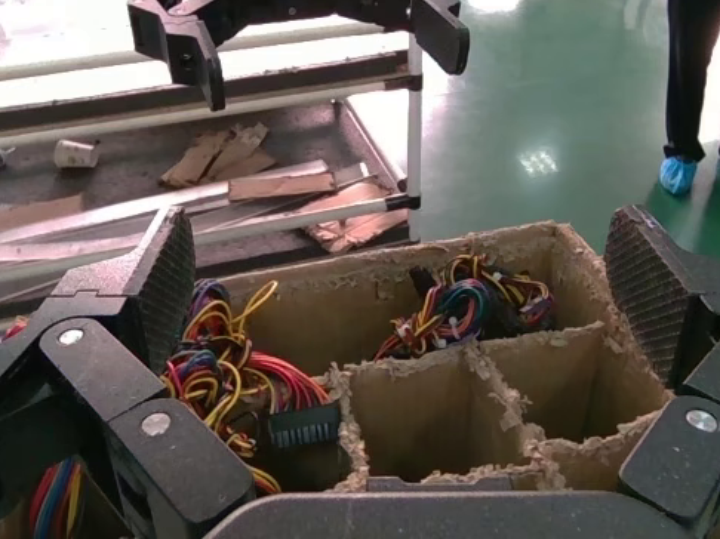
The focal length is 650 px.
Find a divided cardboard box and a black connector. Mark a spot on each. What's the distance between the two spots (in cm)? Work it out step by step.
Divided cardboard box: at (473, 431), depth ≈ 43.4 cm
Black connector: at (308, 427), depth ≈ 37.7 cm
Gap in the image plane ≈ 10.9 cm
Depth gap = 43.4 − 37.7 = 5.7 cm
Total distance = √(gap in the image plane² + depth gap²) = √(10.9² + 5.7²) = 12.3 cm
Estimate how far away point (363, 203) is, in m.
1.361
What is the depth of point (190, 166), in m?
1.584
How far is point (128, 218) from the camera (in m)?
1.433
